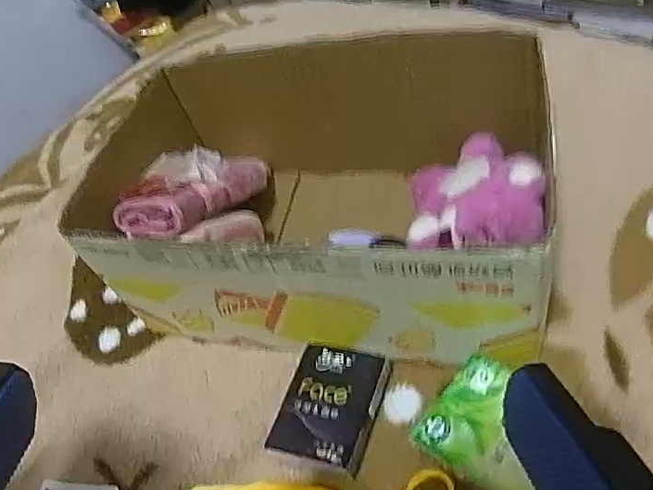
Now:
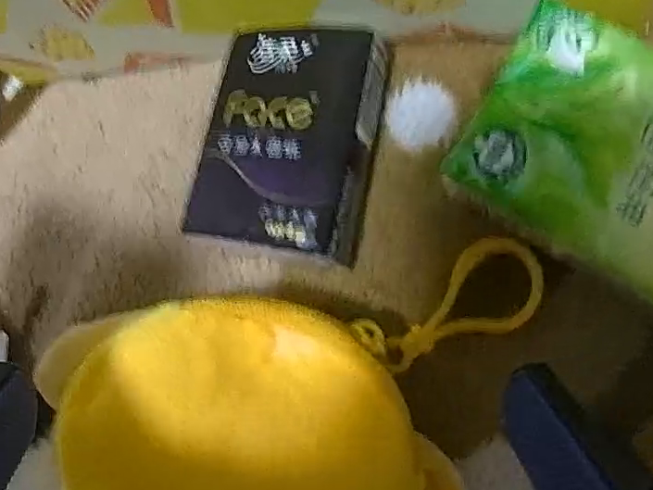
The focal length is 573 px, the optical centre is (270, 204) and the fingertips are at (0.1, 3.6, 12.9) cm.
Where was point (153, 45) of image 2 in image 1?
[253, 336]
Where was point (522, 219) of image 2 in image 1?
[446, 461]
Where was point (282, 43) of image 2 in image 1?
[335, 355]
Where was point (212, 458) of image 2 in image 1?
out of view
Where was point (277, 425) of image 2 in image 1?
out of view
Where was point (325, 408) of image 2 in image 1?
out of view
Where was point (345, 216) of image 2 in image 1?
[357, 450]
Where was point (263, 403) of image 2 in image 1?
out of view
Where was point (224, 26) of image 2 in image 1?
[303, 338]
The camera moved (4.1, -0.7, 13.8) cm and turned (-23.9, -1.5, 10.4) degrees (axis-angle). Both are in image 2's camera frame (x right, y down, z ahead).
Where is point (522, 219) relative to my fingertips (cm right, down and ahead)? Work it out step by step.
Match in image 1: (446, 461)
Lens distortion: too large to triangulate
Depth: about 11.4 cm
Right of the camera: about 5.4 cm
Down from the camera: about 0.3 cm
Offset = (right, down, depth) - fingertips = (5.4, 0.3, 11.4) - (0.1, 3.6, 12.9) = (5.3, -3.3, -1.5) cm
Would the fingertips close on that exact spot? no
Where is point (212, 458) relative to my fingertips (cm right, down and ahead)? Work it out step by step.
Match in image 1: out of view, so can't triangulate
Depth: about 11.3 cm
Right of the camera: about -1.2 cm
Down from the camera: about 5.4 cm
Offset = (right, down, depth) - fingertips = (-1.2, 5.4, 11.3) - (0.1, 3.6, 12.9) = (-1.3, 1.8, -1.6) cm
Would the fingertips close on that exact spot? maybe
